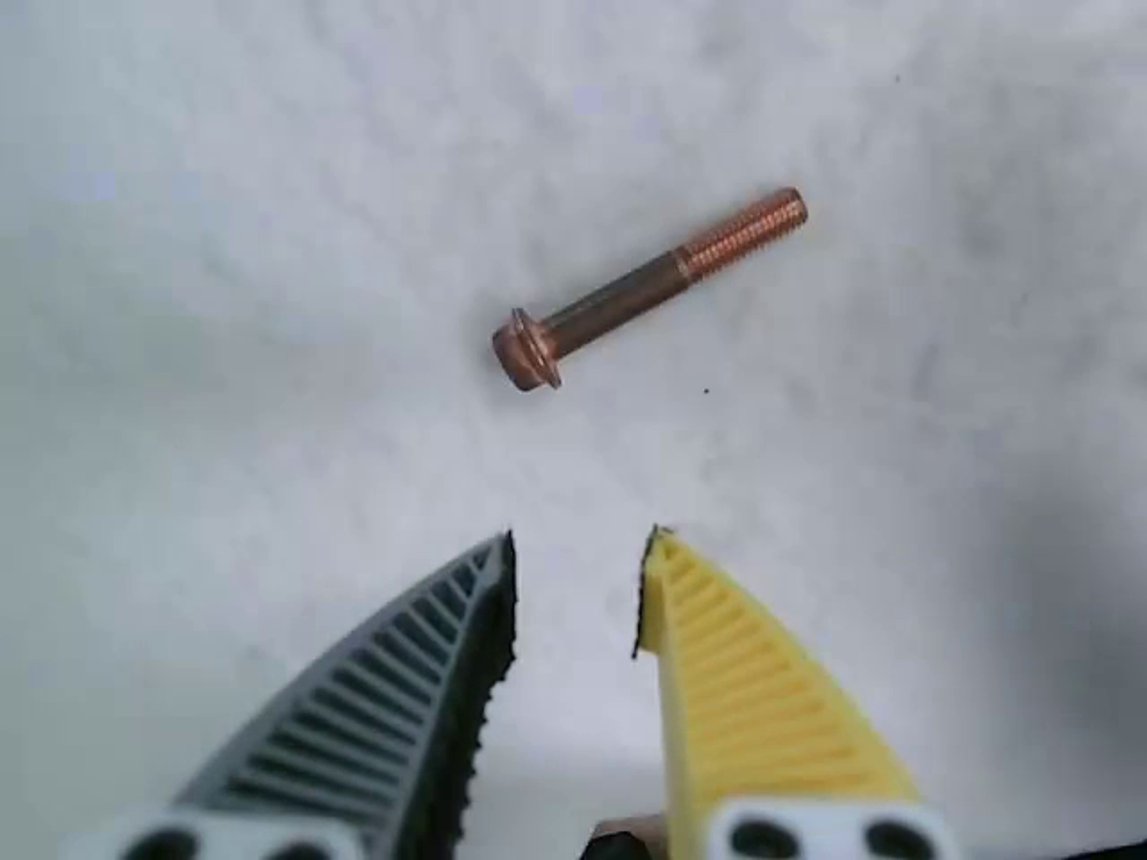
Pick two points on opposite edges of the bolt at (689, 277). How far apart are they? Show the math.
Actual size ≈ 7.5 cm
Endpoints: (501, 364), (793, 230)
Apparent size = √((793 - 501)² + (364 - 230)²) = 321 px
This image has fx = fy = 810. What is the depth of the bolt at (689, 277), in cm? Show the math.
Depth = focal length · actual size / apparent size = 810 · 7.5 / 321 = 18.9 cm
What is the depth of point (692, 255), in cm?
18.2
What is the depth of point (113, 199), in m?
0.192
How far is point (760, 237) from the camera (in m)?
0.181
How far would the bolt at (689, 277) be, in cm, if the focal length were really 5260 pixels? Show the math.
Depth = focal length · actual size / apparent size = 5260 · 7.5 / 321 = 122.9 cm
